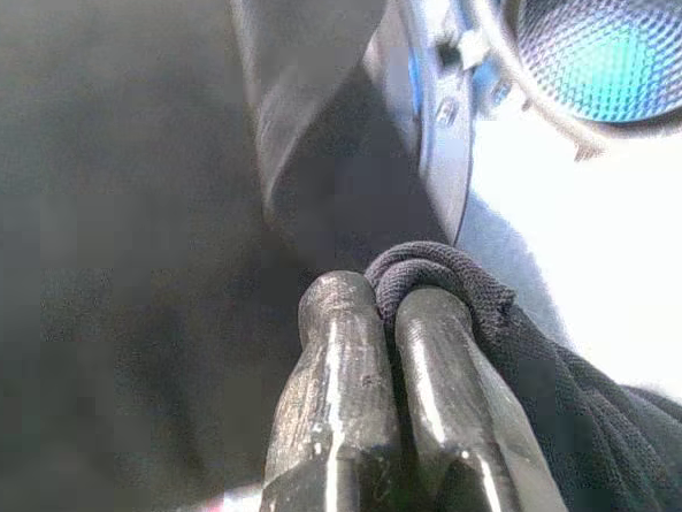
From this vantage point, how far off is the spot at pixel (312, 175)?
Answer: about 17.0 cm
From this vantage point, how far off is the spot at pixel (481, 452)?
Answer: about 5.4 cm
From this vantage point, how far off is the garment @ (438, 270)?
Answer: about 9.2 cm
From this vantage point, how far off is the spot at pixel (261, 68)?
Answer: about 17.1 cm
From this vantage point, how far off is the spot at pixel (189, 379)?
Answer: about 19.7 cm
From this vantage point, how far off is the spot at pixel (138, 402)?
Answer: about 19.7 cm
